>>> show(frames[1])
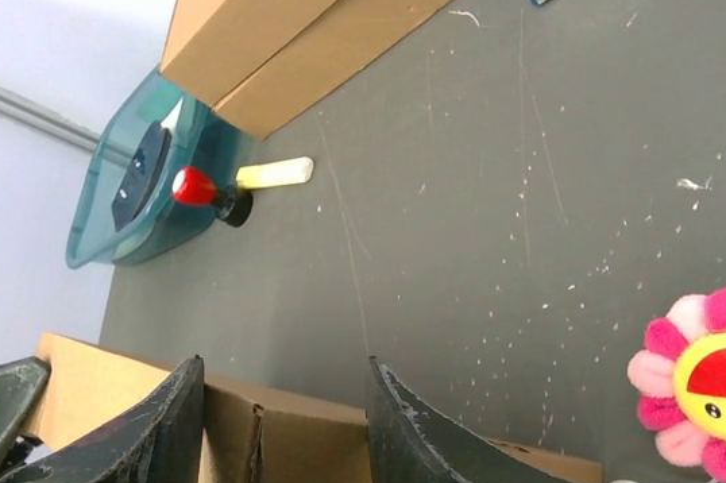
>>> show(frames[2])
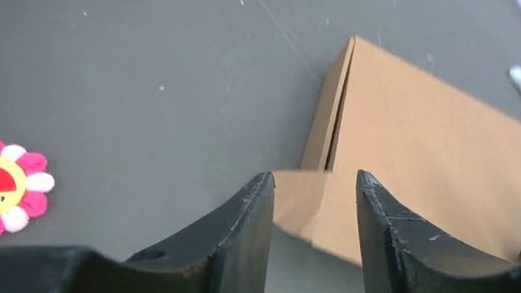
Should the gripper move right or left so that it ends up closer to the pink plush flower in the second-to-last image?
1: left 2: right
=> 2: right
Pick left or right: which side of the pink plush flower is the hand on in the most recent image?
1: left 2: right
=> 2: right
